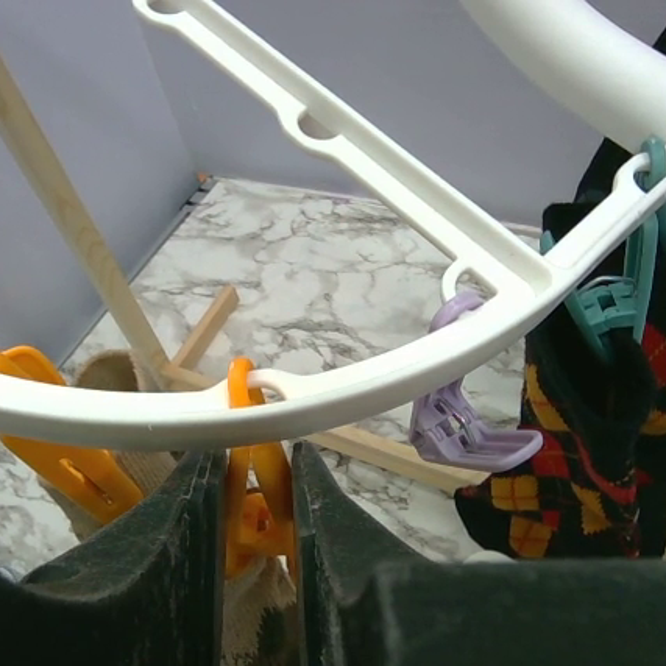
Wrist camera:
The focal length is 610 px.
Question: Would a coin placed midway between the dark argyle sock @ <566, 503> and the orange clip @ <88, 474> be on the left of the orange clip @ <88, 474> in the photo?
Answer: no

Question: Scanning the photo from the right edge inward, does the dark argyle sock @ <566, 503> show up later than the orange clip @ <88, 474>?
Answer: no

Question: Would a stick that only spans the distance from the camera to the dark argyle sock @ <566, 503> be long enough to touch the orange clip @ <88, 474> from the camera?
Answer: yes

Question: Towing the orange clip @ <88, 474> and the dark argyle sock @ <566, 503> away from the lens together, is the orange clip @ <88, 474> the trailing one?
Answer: yes

